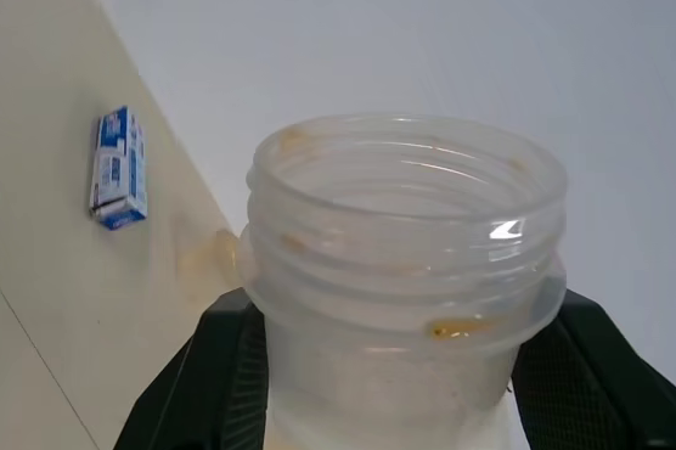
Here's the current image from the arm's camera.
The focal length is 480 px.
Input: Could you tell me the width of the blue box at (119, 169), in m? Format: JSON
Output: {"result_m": 0.047}
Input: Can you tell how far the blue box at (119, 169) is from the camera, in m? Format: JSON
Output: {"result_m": 0.437}
